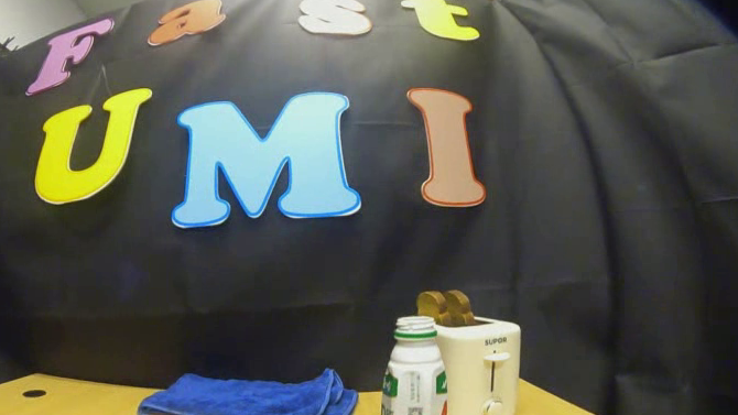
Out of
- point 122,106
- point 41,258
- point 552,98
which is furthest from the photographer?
point 552,98

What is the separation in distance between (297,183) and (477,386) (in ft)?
1.600

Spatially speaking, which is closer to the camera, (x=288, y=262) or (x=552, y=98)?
(x=288, y=262)

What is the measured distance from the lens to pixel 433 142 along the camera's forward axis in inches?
28.83

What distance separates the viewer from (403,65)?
78.9 cm

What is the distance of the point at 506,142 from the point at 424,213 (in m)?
0.298

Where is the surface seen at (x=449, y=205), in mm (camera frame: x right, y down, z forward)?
(163, -10, 699)

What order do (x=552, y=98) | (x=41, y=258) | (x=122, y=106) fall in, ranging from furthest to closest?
1. (x=552, y=98)
2. (x=122, y=106)
3. (x=41, y=258)

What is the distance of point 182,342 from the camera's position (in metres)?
0.548

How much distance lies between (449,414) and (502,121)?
707 millimetres

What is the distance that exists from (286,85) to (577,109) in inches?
29.98

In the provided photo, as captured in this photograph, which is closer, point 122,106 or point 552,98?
point 122,106

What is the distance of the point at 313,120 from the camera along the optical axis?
0.692 metres

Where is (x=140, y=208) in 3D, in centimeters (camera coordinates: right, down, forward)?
(-43.9, -2.1, 58.4)

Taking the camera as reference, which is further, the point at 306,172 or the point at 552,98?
the point at 552,98

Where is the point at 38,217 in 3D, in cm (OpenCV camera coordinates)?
(-72.7, -3.6, 53.1)

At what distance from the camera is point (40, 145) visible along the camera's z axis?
1.900ft

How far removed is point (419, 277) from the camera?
650 millimetres

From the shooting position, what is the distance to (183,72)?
708mm

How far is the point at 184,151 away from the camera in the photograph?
0.628 meters

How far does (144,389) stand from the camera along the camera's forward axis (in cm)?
51.3

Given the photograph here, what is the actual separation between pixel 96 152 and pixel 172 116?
0.669ft

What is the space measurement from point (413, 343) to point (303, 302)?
1.175 ft
